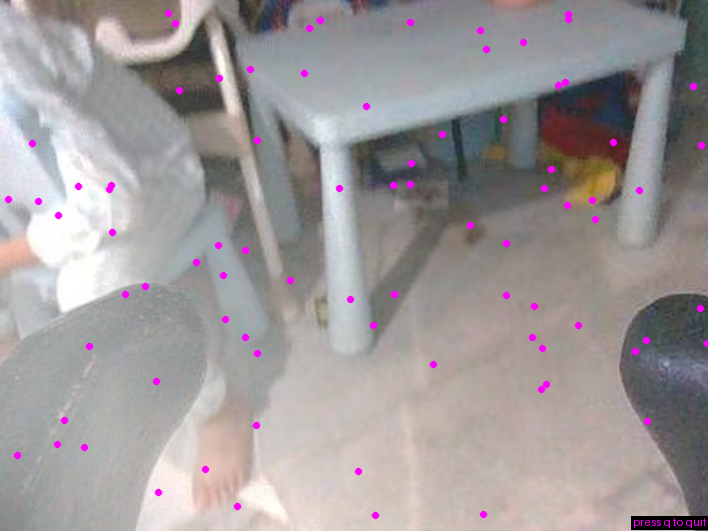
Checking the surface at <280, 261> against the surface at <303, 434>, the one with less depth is the surface at <303, 434>.
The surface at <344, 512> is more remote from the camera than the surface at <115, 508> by 89.8cm.
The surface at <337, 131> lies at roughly 103.9cm from the camera.
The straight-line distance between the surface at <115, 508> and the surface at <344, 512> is 95.1cm.
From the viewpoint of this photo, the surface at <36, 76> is 87.3cm away.
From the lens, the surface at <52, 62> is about 91.1cm away.
